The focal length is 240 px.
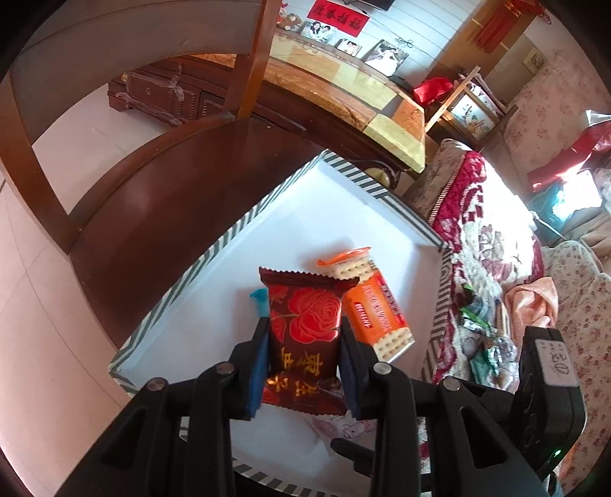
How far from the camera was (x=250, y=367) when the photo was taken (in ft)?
0.258

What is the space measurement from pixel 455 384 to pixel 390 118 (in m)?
0.681

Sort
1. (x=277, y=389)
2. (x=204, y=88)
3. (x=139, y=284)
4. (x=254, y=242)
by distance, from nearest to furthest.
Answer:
(x=277, y=389) → (x=139, y=284) → (x=254, y=242) → (x=204, y=88)

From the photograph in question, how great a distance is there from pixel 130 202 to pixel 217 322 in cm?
15.7

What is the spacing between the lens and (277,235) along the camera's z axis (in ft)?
0.749

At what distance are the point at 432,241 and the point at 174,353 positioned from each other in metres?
0.327

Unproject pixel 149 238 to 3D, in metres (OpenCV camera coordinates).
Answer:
(-0.142, -0.023, 0.184)

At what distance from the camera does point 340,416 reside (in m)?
0.150

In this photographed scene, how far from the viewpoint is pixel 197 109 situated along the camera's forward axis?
0.603 metres

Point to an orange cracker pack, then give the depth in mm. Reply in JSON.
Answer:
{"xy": [376, 317], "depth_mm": 203}

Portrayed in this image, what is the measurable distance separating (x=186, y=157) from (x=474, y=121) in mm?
1542

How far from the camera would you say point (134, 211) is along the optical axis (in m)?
0.188

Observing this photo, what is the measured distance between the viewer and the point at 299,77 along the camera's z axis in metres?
0.461

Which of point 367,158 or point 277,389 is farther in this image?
point 367,158

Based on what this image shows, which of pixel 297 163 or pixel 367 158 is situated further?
pixel 367 158

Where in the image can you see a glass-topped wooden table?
(343, 88)

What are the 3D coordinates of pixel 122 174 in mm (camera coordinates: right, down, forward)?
(-204, -101, 194)

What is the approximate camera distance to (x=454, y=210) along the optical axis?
1.443 feet

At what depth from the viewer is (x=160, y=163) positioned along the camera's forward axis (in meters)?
0.221

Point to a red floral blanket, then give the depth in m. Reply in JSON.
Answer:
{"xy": [481, 237], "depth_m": 0.439}
